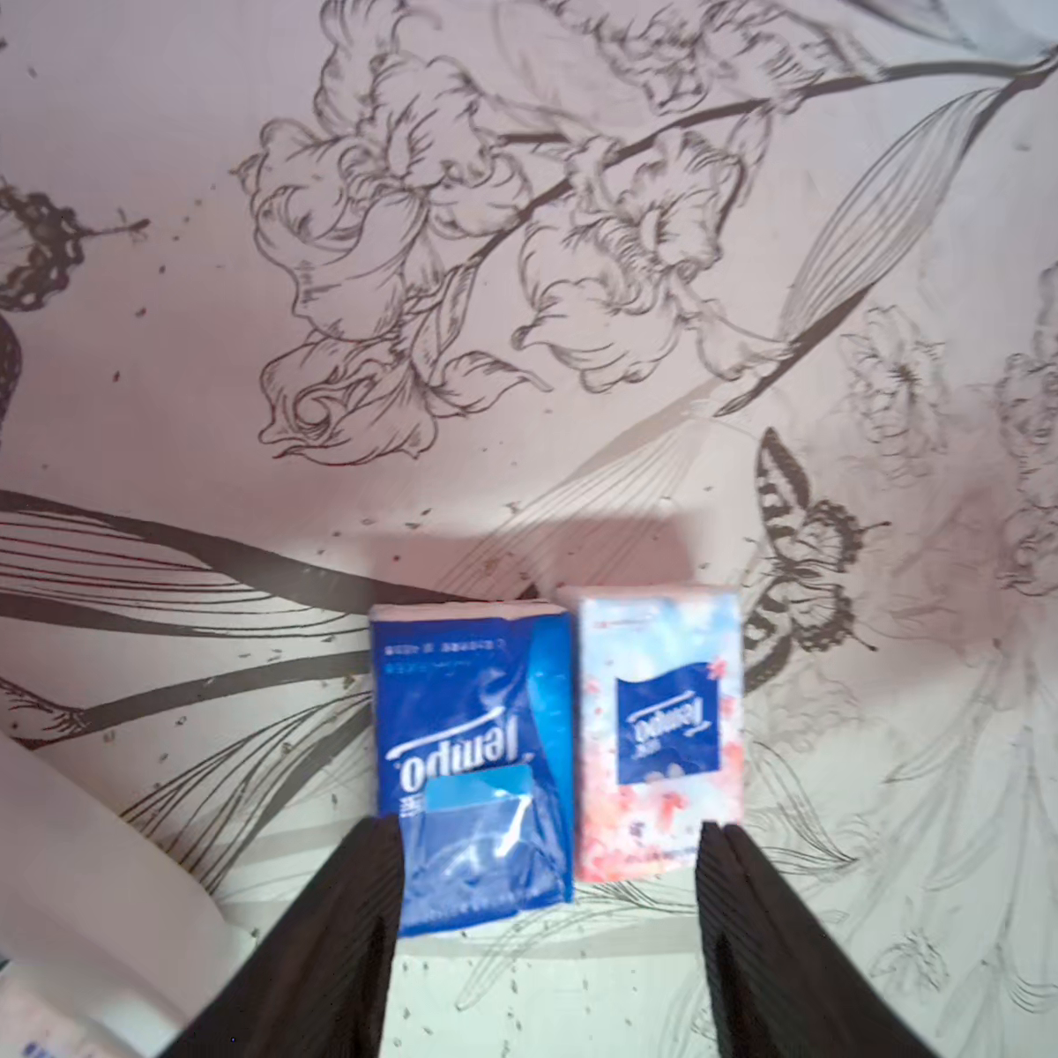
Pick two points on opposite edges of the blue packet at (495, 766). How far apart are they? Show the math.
Actual size ≈ 4.7 cm
Edge pixels: (377, 771), (572, 764)
Size in the image = √((572 − 377)² + (771 − 764)²) = 195 px
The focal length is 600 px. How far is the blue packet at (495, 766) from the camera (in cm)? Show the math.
Distance = focal length × actual size ÷ size in the image = 600 × 4.7 ÷ 195 = 14.5 cm
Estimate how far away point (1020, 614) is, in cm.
24.1
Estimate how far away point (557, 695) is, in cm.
14.9
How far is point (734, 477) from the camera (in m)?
0.198
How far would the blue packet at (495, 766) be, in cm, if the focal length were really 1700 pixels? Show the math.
Distance = focal length × actual size ÷ size in the image = 1700 × 4.7 ÷ 195 = 41.0 cm
